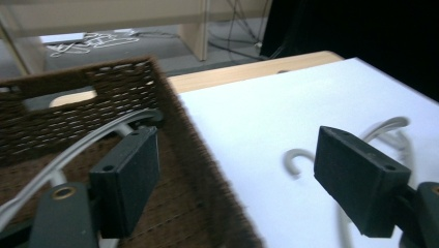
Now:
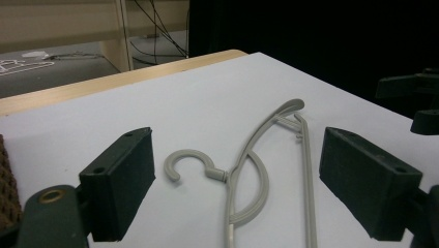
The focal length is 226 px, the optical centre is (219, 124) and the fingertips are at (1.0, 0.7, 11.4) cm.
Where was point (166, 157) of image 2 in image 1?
[283, 153]
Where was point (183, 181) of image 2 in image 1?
[301, 175]
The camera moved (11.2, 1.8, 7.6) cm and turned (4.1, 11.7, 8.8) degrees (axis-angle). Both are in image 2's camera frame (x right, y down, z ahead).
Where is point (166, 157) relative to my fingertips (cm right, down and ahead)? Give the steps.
Match in image 1: (283, 153)
Lens distortion: small
Corrected for the turn = (283, 153) rotated by (-4.1, -11.7, -8.8) degrees = (241, 162)
Parallax in x = 241 - 166 = 75 px
Pixels from centre = 241 - 219 = 22 px
Depth = (focal length × move right - pixels from centre × move ahead) / parallax = (226 × 11.2 - 22 × 7.6) / 75 = (2531.2 - 167.2) / 75 = 2364 / 75 = 31.5 cm
Right of the camera ≈ -7.5 cm
Down from the camera ≈ 4.7 cm
Offset = (right, down, depth) - fingertips = (-7.5, 4.7, 31.5) - (1.0, 0.7, 11.4) = (-8.5, 4.0, 20.1) cm
Between the fingers? no
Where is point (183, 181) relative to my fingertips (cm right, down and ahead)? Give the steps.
Match in image 1: (301, 175)
Lens distortion: small
Corrected for the turn = (301, 175) rotated by (-4.1, -11.7, -8.8) degrees = (260, 180)
Parallax in x = 260 - 183 = 77 px
Pixels from centre = 260 - 219 = 41 px
Depth = (focal length × move right - pixels from centre × move ahead) / parallax = (226 × 11.2 - 41 × 7.6) / 77 = (2531.2 - 311.6) / 77 = 2219.6 / 77 = 28.8 cm
Right of the camera = (x - centre x) × depth / focal length = (183 - 219) × 28.8 / 226 = -4.6 cm
Down from the camera = (y - centre y) × depth / focal length = (181 - 124) × 28.8 / 226 = 7.3 cm
Offset = (right, down, depth) - fingertips = (-4.6, 7.3, 28.8) - (1.0, 0.7, 11.4) = (-5.6, 6.6, 17.4) cm
Between the fingers? no
